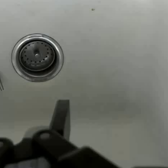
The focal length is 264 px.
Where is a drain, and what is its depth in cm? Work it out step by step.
Pixel: (36, 57)
Edge pixels: (11, 57), (63, 57)
Apparent span = 63 - 11 = 52 px
Real span ≈ 11.3 cm
Depth = focal length * real span / apparent span = 264 * 11.3 / 52 = 57.4 cm
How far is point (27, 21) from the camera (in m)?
0.557
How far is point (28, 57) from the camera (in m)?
0.592
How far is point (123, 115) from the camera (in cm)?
67.6
